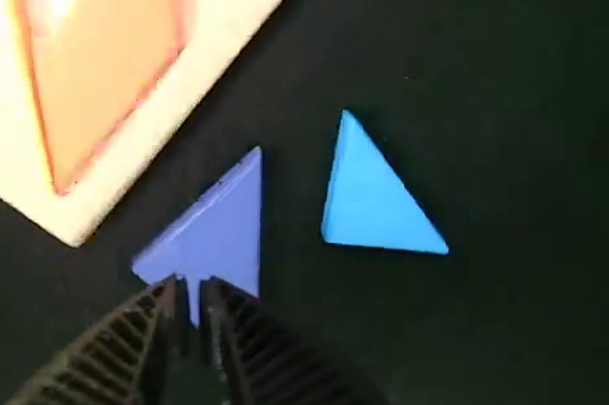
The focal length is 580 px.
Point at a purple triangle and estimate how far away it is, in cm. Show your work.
Position in the image: (215, 229)
Endpoints: (191, 205), (259, 279)
Size in pixels = √((259 − 191)² + (279 − 205)²) = 100 px
Physical size ≈ 2.8 cm
Depth = focal length × physical size ÷ size in pixels = 580 × 2.8 ÷ 100 = 16.2 cm
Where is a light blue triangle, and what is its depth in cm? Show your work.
Position in the image: (375, 201)
Endpoints: (322, 234), (400, 179)
Size in pixels = √((400 − 322)² + (234 − 179)²) = 95 px
Physical size ≈ 2.5 cm
Depth = focal length × physical size ÷ size in pixels = 580 × 2.5 ÷ 95 = 15.3 cm
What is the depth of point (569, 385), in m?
0.183
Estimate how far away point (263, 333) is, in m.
0.109
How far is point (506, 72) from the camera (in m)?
0.147
